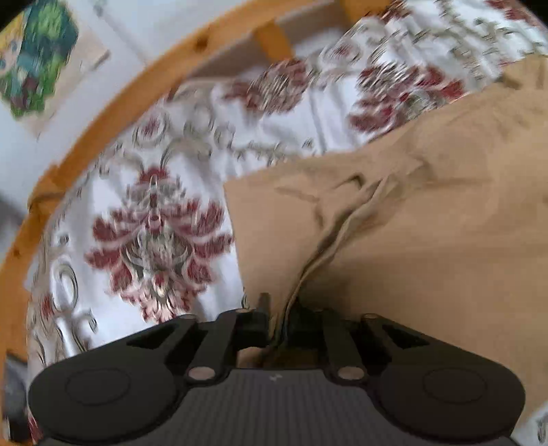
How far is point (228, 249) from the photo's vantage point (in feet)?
0.803

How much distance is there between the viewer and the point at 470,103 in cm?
18.5

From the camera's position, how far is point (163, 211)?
262 millimetres

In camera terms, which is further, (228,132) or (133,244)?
(228,132)

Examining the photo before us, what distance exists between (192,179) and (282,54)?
0.950 ft

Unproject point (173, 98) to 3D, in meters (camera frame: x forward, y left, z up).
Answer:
(0.341, 0.166, 0.225)

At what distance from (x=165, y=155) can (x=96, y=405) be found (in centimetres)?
31.1

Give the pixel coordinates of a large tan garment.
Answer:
[428,220]

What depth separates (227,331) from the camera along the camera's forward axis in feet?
0.277

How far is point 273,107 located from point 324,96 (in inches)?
3.06

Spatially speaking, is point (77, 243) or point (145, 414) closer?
point (145, 414)

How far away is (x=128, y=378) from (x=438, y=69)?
378mm

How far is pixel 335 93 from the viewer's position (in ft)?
0.930

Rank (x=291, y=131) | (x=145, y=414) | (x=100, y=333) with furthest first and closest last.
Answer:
(x=291, y=131)
(x=100, y=333)
(x=145, y=414)

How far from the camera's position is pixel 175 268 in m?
0.233

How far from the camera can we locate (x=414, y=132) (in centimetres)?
19.2

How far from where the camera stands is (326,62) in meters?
0.324

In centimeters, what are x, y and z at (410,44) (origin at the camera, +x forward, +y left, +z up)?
(24.6, -19.2, 27.7)
